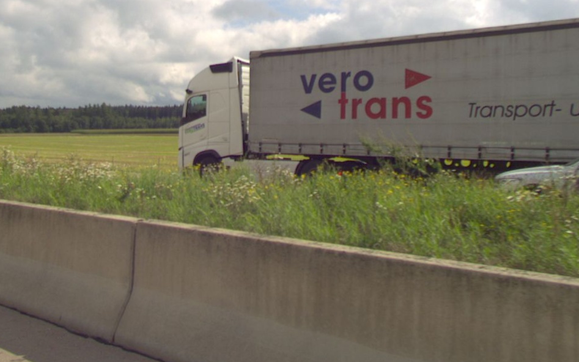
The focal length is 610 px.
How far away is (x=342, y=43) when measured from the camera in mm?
15965

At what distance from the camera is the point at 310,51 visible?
1648cm

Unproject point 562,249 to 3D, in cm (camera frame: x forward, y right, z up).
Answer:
(326, 130, -31)

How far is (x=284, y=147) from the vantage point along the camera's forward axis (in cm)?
1710

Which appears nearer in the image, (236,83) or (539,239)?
(539,239)

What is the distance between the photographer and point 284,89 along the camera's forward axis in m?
17.0

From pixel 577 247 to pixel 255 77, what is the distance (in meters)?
14.5

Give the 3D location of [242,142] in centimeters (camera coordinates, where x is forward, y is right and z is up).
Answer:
(1784, -139, 111)

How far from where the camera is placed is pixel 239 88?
17882mm

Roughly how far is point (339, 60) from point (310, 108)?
4.76 feet

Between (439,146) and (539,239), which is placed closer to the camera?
(539,239)

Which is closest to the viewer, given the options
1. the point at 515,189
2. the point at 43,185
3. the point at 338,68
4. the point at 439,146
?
the point at 515,189

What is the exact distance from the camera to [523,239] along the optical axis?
13.2ft

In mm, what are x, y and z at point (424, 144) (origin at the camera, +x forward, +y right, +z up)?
(14983, 3090, 887)

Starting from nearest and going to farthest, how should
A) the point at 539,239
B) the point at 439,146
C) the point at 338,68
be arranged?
the point at 539,239, the point at 439,146, the point at 338,68

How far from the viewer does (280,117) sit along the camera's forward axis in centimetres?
1711

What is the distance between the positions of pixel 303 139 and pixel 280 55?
251 centimetres

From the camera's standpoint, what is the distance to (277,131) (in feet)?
56.4

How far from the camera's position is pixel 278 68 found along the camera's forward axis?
1711 cm

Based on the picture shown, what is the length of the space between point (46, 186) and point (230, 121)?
11647 mm

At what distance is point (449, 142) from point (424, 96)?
3.88ft

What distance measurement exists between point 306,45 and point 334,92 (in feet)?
4.75

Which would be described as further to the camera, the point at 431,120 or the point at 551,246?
the point at 431,120
